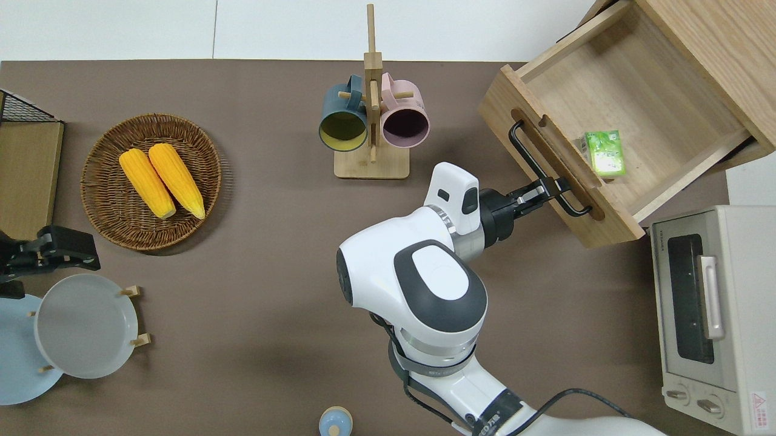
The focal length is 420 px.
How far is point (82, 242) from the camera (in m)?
0.475
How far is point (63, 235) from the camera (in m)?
0.442
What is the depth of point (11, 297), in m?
0.495
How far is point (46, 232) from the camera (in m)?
0.429
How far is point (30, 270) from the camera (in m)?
0.440
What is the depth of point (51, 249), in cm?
42.6
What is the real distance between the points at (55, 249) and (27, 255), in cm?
2.6
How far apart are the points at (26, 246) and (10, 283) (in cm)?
11.7
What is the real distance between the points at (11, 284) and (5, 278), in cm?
6.5
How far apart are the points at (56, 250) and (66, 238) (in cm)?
1.9
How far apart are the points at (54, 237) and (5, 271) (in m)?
0.058
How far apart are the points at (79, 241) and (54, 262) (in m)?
0.031
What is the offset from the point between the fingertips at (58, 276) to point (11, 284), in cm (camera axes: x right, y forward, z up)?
-4.1, -2.0, -0.7
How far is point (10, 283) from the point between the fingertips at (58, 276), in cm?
4.6
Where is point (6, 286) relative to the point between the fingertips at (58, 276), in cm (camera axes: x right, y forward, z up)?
-3.9, -2.6, -0.8
